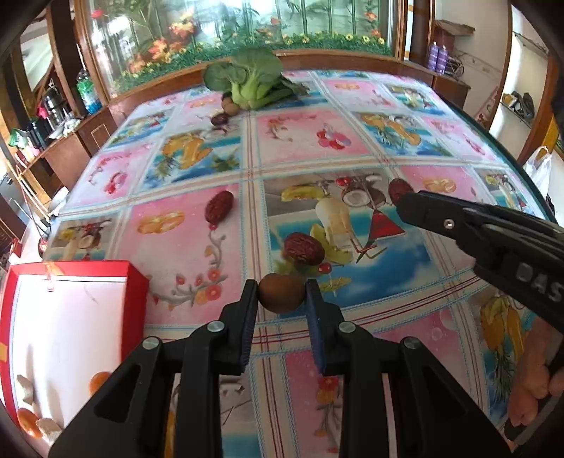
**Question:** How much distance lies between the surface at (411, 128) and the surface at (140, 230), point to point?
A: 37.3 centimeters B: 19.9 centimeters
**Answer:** A

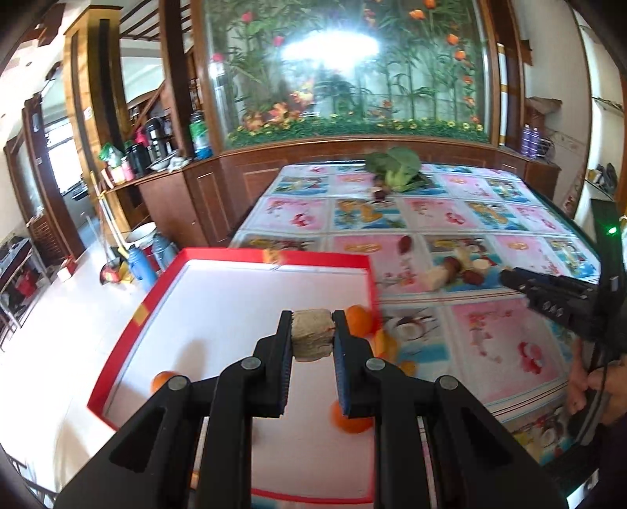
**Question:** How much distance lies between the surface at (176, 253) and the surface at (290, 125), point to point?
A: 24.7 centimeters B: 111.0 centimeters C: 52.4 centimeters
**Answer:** B

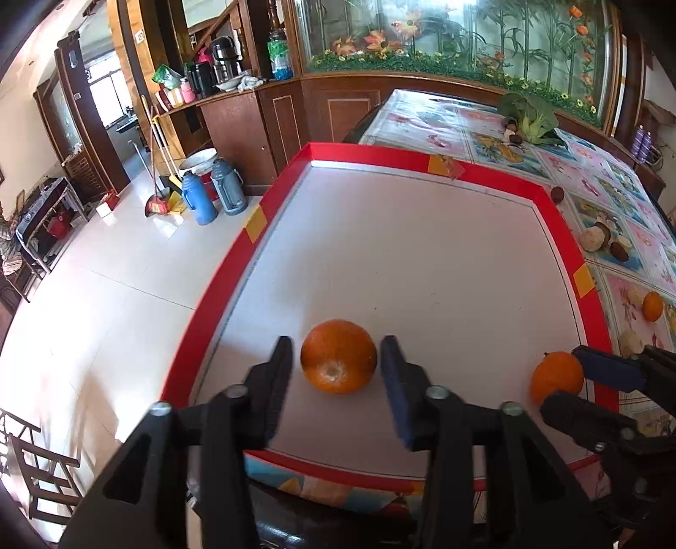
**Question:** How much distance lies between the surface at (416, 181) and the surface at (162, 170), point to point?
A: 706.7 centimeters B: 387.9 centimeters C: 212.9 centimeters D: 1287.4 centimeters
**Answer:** C

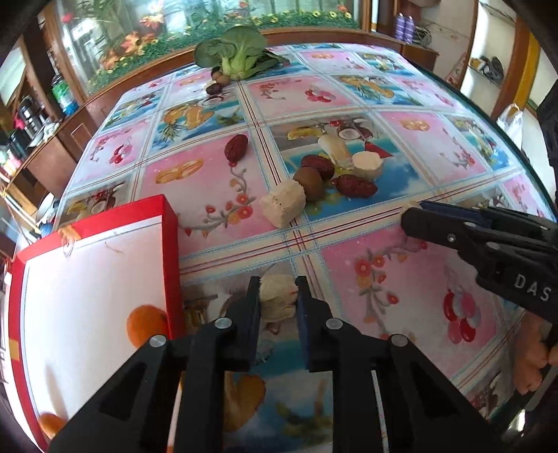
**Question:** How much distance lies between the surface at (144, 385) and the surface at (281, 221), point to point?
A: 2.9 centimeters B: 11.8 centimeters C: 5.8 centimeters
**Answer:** B

